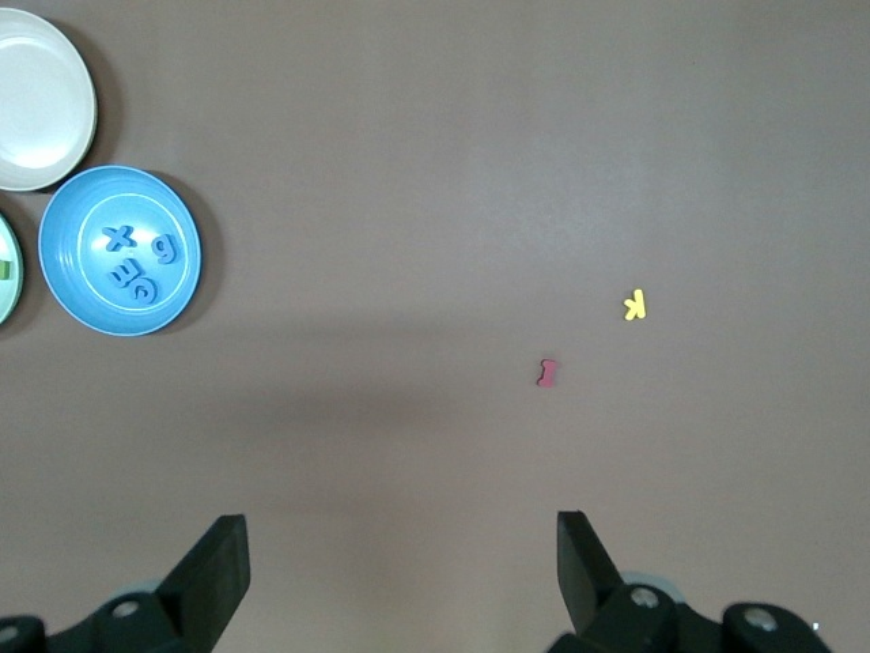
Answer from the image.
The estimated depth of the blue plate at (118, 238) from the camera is 62.7 cm.
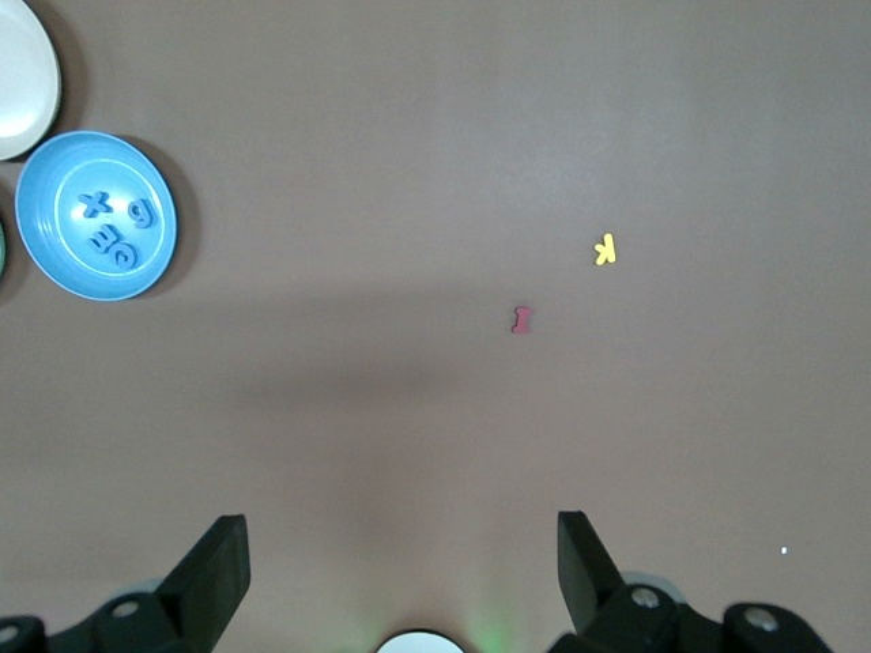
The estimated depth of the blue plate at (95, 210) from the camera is 63.7 cm.
